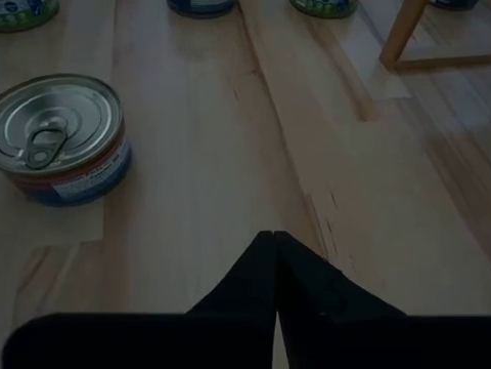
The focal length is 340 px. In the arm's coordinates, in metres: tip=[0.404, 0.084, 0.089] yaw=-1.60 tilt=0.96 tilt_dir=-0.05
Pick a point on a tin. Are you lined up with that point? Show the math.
Tin: pixel (51, 128)
Going straight down, the gripper lands at: (257, 316)
Offset right in the picture ≈ -0.129 m
Offset up in the picture ≈ 0.098 m
Picture right, in the arm's axes = (cos(yaw), sin(yaw)) = (cos(-1.60), sin(-1.60)) = (-0.029, -1.000)
Picture up, in the arm's axes = (-sin(yaw), cos(yaw)) = (1.000, -0.029)
Move = offset right × picture right + offset up × picture up = -0.129 × (-0.029, -1.000) + 0.098 × (1.000, -0.029) = (0.102, 0.126) m
New position = tip + move = (0.404, 0.084) + (0.102, 0.126) = (0.506, 0.210) m
Distance to move = √(0.102² + 0.126²) = 0.162 m
Lined up (within 0.02 m)? 0.162 ≥ 0.02, so no
